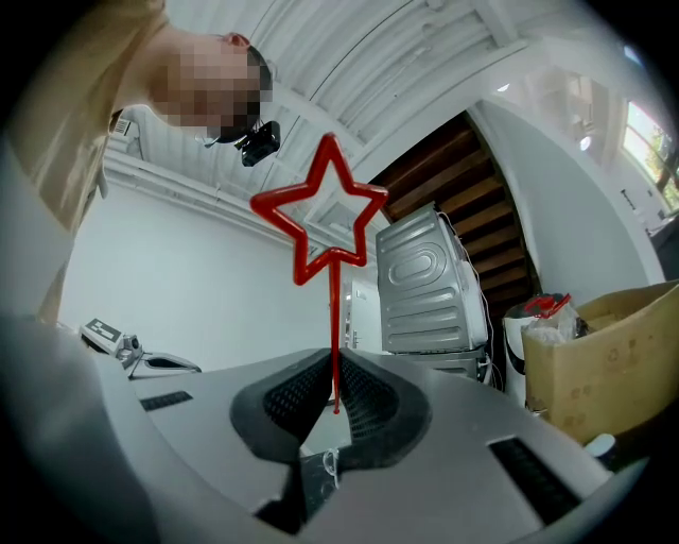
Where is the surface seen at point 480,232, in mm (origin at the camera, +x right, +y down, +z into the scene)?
(1507, -403, 1360)

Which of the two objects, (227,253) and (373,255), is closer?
(227,253)

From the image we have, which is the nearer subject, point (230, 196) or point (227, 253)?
point (230, 196)

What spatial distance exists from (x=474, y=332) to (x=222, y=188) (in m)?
2.807

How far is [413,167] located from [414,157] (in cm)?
11.3

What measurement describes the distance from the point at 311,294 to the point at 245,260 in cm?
104.6

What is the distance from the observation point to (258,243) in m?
2.095

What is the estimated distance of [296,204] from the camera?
202.1cm

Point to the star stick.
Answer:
[336, 320]

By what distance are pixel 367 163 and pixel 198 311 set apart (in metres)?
2.306

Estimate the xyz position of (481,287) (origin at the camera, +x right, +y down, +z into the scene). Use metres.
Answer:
(1.742, 0.213, 1.576)

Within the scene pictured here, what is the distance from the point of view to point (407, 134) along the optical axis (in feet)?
3.319

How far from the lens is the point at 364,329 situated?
267.3 centimetres

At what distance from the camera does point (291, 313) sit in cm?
209.3

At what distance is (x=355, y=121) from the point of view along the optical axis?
45.10 inches

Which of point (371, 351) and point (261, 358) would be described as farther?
point (371, 351)

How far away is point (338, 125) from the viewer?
110.1 cm

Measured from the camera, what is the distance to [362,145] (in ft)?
4.062
